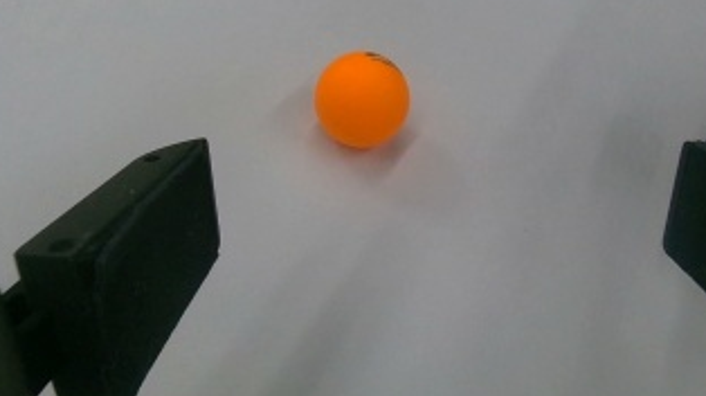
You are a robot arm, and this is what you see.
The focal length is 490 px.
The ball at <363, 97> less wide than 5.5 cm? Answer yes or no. Yes.
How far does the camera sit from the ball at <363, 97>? 19.2 cm.
